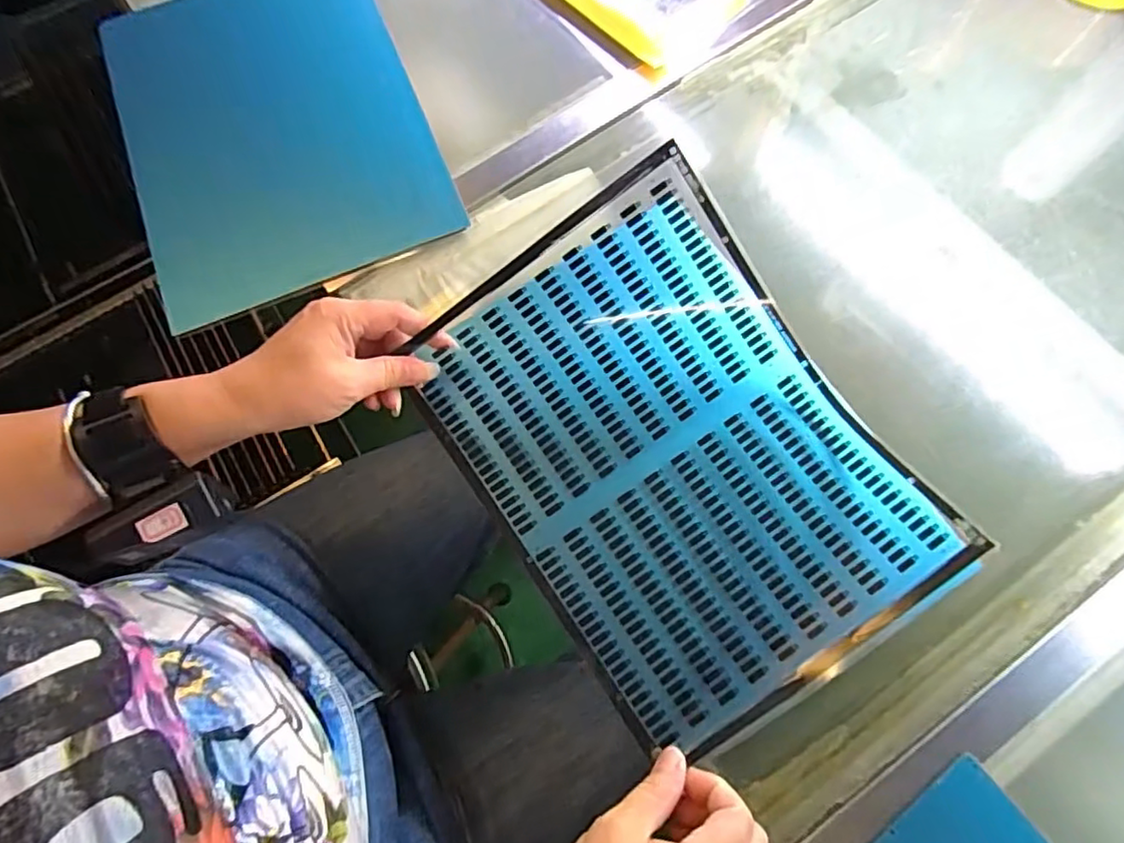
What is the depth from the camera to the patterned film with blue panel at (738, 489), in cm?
38.3
